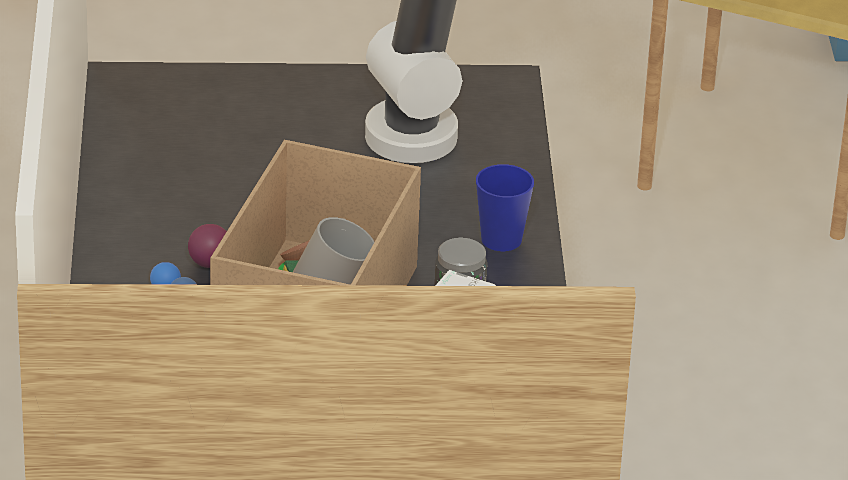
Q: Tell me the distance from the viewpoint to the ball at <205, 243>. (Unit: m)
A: about 4.67 metres
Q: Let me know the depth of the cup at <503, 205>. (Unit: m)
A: about 4.71 metres
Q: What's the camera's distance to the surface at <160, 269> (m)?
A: about 4.64 metres
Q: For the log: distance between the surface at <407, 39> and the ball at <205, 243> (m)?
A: about 0.45 metres
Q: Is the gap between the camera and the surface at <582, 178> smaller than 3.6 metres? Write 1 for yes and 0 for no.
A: 0
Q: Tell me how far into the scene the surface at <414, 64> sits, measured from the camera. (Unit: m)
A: about 4.85 metres
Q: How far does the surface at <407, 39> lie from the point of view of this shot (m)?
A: about 4.86 metres
